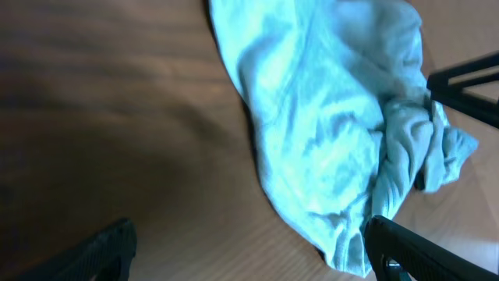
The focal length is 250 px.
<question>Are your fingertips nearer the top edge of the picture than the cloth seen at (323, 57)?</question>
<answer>no</answer>
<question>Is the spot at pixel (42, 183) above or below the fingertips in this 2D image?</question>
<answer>above</answer>
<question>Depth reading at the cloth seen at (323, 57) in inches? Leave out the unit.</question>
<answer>10.3</answer>
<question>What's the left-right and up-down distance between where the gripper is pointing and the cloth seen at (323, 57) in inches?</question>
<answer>right 2.9, up 1.4</answer>
